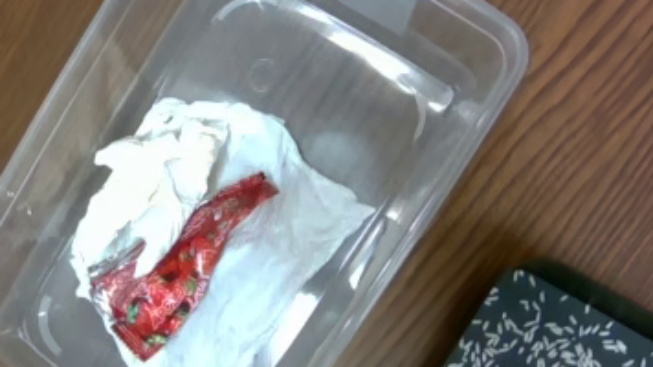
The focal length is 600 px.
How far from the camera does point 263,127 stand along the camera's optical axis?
1.201 ft

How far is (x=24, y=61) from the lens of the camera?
390 mm

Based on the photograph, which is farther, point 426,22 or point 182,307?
point 182,307

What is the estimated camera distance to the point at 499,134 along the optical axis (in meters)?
0.380

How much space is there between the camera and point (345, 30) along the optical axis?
15.00 inches

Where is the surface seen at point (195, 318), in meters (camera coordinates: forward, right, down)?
(0.365, -0.083, 0.085)

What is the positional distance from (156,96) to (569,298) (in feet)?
0.902

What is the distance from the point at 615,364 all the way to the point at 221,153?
9.98 inches

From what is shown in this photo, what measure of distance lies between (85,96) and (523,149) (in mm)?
258

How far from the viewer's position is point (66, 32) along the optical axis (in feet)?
1.279

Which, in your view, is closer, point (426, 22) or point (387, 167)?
point (426, 22)

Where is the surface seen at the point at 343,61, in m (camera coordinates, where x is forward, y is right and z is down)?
(0.381, 0.009, -0.075)

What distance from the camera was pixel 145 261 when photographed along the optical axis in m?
0.336

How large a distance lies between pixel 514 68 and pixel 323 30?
138 millimetres

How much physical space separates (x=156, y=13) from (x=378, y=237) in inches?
7.50

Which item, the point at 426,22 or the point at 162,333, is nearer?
the point at 426,22

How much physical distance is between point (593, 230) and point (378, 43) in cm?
16.7

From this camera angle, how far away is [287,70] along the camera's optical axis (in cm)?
38.1

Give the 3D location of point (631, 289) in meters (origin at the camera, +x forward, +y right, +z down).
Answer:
(0.376, 0.173, 0.062)

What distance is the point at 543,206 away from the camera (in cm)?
37.8

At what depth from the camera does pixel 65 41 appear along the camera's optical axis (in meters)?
0.390
